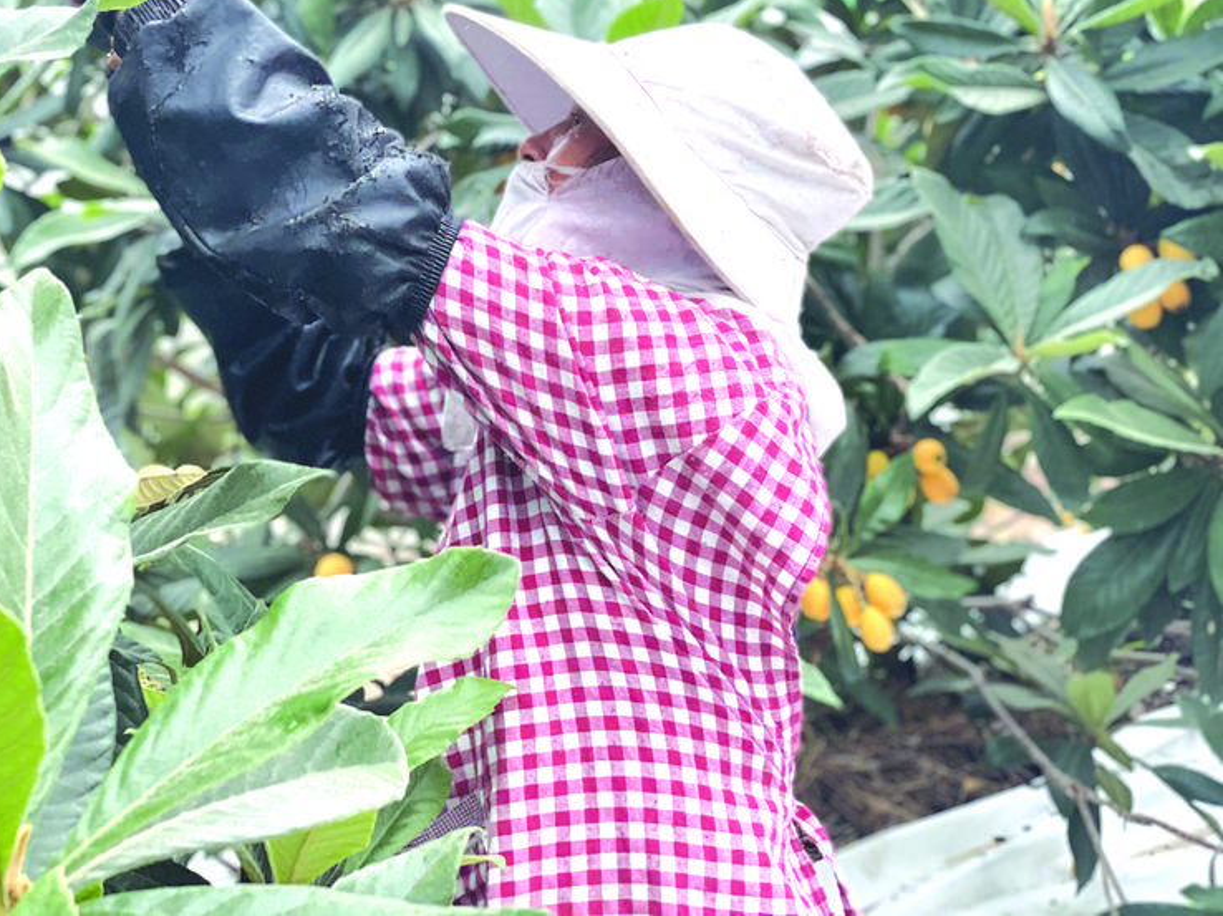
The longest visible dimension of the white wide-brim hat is 1.2 ft.
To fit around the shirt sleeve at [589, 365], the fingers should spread 0.6 ft.
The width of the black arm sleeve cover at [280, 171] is 0.5 ft.
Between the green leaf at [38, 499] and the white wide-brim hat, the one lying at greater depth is the white wide-brim hat.
